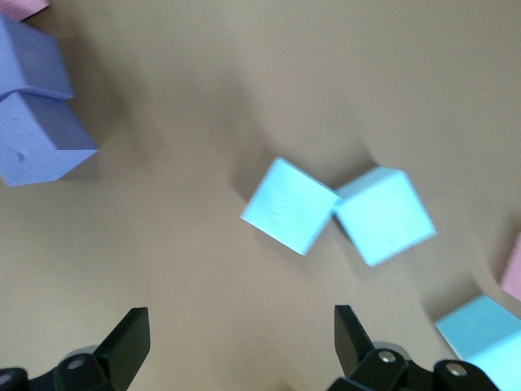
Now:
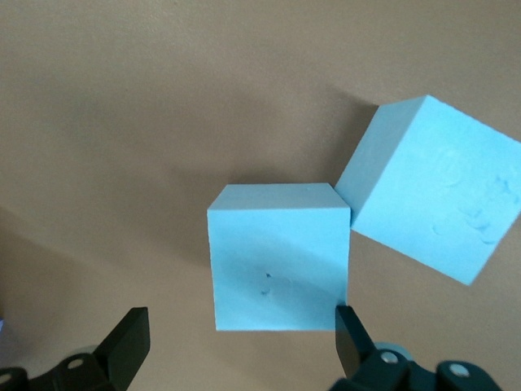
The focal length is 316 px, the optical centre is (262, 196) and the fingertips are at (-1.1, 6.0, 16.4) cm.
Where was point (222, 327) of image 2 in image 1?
[243, 218]
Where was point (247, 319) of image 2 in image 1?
[258, 221]
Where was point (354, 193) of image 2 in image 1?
[343, 194]
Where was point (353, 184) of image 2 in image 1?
[345, 191]
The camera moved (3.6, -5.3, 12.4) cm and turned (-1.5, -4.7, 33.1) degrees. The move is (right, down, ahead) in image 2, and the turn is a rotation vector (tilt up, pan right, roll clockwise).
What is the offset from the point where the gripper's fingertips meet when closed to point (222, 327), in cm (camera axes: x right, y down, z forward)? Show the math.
In image 1: (243, 218)
Lens distortion: small
Corrected for the turn = (243, 218) rotated by (1.5, 4.7, -33.1) degrees = (280, 210)
Disparity in y = 210 − 327 = -117 px
Pixels from centre = 210 − 196 = 14 px
Depth = (focal length × move down − pixels from centre × move ahead) ÷ disparity = (316 × (-5.3) − 14 × 12.4) ÷ (-117) = (-1674.8 − 173.6) ÷ (-117) = -1848.4 ÷ (-117) = 15.8 cm
Right of the camera = (x − centre x) × depth ÷ focal length = (222 − 262) × 15.8 ÷ 316 = -2.0 cm
Down from the camera = (y − centre y) × depth ÷ focal length = (327 − 196) × 15.8 ÷ 316 = 6.6 cm
From the fingertips = (right, down, depth) − fingertips = (-2.0, 6.6, 15.8) − (-1.1, 6.0, 16.4) = (-0.9, 0.6, -0.6) cm
Between the fingers? yes
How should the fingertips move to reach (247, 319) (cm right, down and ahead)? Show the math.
In image 1: (258, 221)
Lens distortion: small
Corrected for the turn = (258, 221) rotated by (1.5, 4.7, -33.1) degrees = (295, 204)
Disparity in y = 204 − 319 = -115 px
Pixels from centre = 204 − 196 = 8 px
Depth = (focal length × move down − pixels from centre × move ahead) ÷ disparity = (316 × (-5.3) − 8 × 12.4) ÷ (-115) = (-1674.8 − 99.2) ÷ (-115) = -1774 ÷ (-115) = 15.4 cm
Right of the camera = (x − centre x) × depth ÷ focal length = (247 − 262) × 15.4 ÷ 316 = -0.7 cm
Down from the camera = (y − centre y) × depth ÷ focal length = (319 − 196) × 15.4 ÷ 316 = 6.0 cm
From the fingertips = (right, down, depth) − fingertips = (-0.7, 6.0, 15.4) − (-1.1, 6.0, 16.4) = (0.4, 0.0, -1.0) cm
Between the fingers? yes
